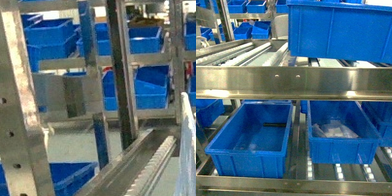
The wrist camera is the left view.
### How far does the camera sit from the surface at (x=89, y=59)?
1188 mm

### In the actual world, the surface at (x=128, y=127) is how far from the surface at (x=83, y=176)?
211 mm

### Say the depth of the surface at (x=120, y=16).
1096 mm

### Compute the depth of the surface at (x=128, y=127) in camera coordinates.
1155 mm

